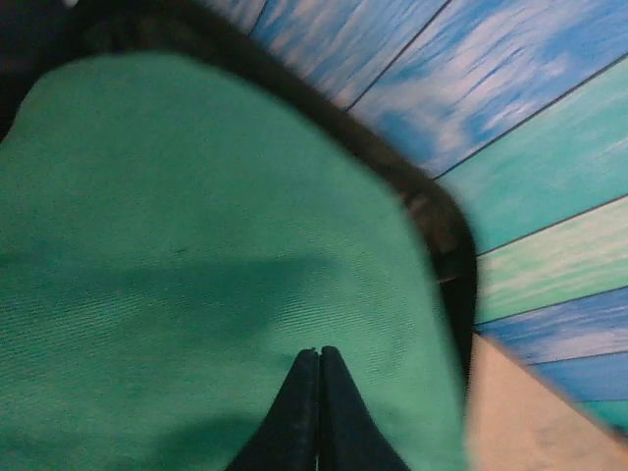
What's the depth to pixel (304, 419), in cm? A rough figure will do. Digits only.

6

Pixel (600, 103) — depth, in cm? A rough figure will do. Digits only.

24

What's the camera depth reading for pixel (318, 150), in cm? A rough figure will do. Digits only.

24

